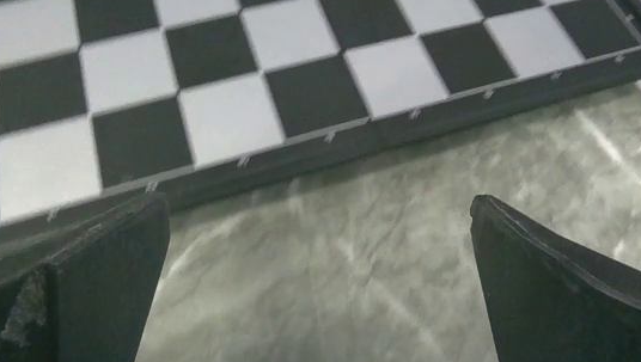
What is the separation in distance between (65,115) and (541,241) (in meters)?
0.184

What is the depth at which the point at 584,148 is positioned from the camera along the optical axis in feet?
0.767

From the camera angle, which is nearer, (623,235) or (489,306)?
(489,306)

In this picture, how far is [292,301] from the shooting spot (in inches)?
7.93

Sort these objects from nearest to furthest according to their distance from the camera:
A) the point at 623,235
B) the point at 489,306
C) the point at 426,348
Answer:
the point at 489,306 < the point at 426,348 < the point at 623,235

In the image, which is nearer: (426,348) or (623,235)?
(426,348)

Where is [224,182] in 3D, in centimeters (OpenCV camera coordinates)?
(-3.6, 0.0, 19.9)

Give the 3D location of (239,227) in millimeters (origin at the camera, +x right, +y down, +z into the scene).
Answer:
(-32, 18, 213)

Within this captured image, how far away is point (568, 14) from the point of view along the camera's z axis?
0.245 m

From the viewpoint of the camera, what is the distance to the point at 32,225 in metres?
0.189

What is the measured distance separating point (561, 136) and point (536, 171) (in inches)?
0.95

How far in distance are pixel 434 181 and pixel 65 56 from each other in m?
0.167

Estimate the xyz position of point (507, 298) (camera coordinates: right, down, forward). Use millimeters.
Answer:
(42, 26, 118)

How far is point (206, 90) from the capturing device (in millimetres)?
216

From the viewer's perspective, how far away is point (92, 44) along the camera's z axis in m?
0.223

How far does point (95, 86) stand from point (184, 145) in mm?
48

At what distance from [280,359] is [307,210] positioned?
58mm

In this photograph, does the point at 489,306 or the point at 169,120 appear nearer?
the point at 489,306

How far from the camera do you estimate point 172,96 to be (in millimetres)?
214

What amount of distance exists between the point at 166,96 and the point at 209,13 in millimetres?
47

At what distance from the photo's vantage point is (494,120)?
8.68 inches

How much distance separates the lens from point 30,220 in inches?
7.48

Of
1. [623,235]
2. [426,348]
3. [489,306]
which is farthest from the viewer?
[623,235]
